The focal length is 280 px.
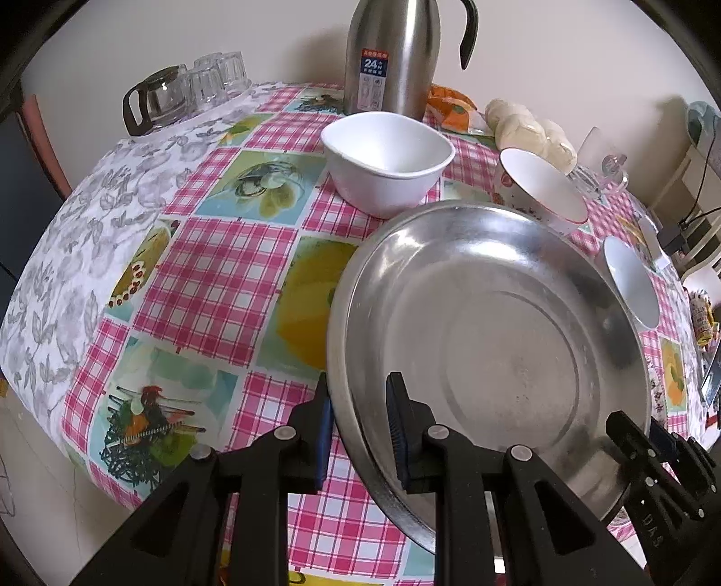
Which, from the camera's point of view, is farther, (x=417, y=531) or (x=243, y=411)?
(x=243, y=411)

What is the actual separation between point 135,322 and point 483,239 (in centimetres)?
28.9

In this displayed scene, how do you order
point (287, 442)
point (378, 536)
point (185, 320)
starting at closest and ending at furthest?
point (287, 442) → point (378, 536) → point (185, 320)

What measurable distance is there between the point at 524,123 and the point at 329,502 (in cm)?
47.6

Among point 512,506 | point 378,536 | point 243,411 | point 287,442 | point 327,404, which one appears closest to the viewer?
point 512,506

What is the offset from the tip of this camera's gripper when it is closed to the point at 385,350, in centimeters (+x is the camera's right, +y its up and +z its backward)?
(1.4, 1.3, -1.9)

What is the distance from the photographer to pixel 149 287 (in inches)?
7.63

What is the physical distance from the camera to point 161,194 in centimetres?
24.6

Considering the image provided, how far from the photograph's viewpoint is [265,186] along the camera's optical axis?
25.4 centimetres

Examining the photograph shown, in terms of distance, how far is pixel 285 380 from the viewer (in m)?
0.173

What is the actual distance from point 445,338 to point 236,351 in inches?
5.46

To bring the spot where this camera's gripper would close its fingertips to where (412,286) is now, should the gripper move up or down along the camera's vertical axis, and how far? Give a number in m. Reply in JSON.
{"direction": "up", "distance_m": 0.049}

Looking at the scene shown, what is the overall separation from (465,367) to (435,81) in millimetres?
544

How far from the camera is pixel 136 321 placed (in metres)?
0.179

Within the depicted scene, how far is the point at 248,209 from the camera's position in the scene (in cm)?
23.8

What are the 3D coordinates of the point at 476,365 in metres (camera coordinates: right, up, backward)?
(0.069, -0.033, -0.151)

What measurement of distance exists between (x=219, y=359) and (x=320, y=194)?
0.177 m

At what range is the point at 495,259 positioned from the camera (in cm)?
18.7

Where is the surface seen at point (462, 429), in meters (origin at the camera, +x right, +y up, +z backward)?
(0.057, -0.066, -0.135)

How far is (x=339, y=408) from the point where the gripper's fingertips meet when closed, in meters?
0.031

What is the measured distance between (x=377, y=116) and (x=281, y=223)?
0.485 feet

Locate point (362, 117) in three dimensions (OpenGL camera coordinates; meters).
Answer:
(0.003, 0.191, -0.227)

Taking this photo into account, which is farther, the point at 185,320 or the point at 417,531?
the point at 185,320

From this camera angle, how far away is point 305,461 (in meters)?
0.070

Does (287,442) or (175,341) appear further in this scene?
(175,341)

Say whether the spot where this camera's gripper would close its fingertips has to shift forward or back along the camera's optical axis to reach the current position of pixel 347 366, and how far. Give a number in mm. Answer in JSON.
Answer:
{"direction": "back", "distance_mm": 19}

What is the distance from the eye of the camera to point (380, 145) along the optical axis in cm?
25.6
